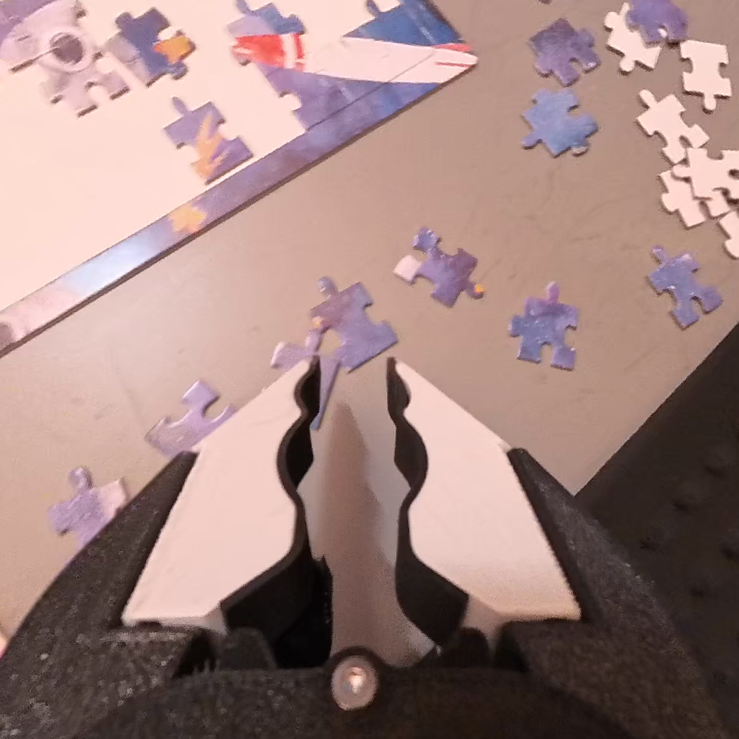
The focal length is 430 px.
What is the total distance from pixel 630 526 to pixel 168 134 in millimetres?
261

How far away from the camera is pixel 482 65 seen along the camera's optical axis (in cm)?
23.6

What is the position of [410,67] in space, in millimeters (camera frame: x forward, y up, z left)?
(228, 149, -20)

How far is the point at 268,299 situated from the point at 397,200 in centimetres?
7.8

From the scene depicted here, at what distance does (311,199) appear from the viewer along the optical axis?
205 mm

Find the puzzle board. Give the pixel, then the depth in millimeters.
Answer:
(70, 158), 191 millimeters

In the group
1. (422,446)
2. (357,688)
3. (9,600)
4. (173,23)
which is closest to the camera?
(357,688)

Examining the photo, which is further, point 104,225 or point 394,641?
point 104,225

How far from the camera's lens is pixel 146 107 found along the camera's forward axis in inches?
7.96

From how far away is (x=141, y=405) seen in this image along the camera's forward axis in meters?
0.173

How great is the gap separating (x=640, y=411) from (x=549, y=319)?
0.061m

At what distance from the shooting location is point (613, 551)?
2.79 inches

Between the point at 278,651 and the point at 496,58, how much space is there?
0.298 m

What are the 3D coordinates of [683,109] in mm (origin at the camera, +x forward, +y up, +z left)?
(248, 138, -168)

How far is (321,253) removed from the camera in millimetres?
200

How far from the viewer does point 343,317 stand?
0.632 ft

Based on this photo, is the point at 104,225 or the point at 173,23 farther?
the point at 173,23

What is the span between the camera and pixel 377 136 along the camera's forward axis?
0.217 m

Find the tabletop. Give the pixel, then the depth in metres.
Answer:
(486, 180), 0.221 metres
